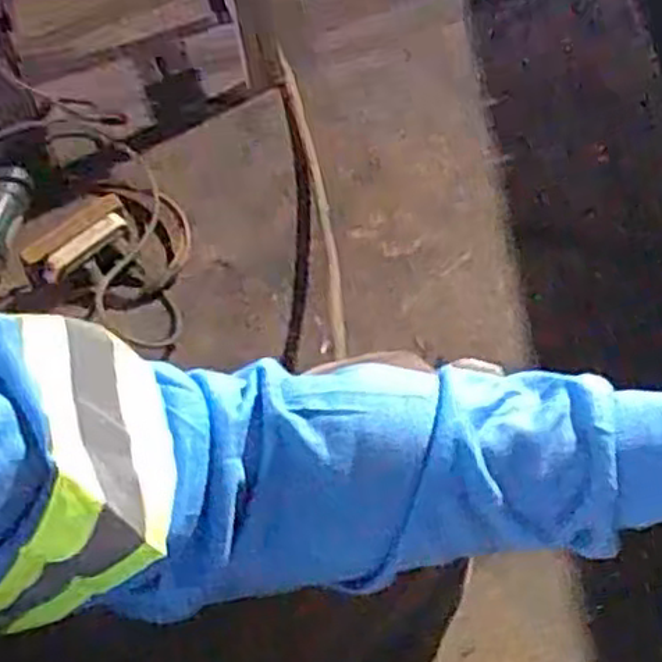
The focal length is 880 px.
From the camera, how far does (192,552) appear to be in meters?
0.34

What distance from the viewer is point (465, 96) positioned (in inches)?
50.35

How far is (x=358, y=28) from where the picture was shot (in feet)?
4.53

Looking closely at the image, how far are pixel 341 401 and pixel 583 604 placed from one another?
0.57 meters

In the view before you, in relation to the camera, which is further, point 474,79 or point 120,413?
point 474,79

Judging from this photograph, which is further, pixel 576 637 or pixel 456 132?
pixel 456 132

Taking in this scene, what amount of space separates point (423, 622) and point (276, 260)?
2.275 ft

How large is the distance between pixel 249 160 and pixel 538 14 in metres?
0.49

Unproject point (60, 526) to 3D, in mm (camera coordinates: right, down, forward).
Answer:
(-80, 59, 279)

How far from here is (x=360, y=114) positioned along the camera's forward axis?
1286 mm

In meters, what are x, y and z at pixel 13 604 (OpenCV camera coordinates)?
(-0.102, 0.090, 0.305)

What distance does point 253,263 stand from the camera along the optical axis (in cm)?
112.6

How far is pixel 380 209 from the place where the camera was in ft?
3.77

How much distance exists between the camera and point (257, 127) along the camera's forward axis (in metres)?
1.27

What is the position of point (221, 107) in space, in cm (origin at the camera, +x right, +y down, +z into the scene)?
(-14.9, -31.6, 128.9)

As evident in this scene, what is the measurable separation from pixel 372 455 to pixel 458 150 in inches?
37.05

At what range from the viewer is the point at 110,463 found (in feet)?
0.99

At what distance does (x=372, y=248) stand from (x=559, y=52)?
45.4 cm

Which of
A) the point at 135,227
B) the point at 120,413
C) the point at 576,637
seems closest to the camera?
the point at 120,413

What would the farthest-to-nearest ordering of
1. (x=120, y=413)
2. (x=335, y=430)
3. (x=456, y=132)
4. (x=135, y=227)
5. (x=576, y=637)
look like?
(x=456, y=132) → (x=135, y=227) → (x=576, y=637) → (x=335, y=430) → (x=120, y=413)

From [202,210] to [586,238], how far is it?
19.84 inches

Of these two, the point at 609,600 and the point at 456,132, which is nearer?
the point at 609,600

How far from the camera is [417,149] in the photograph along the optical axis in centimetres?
122.7
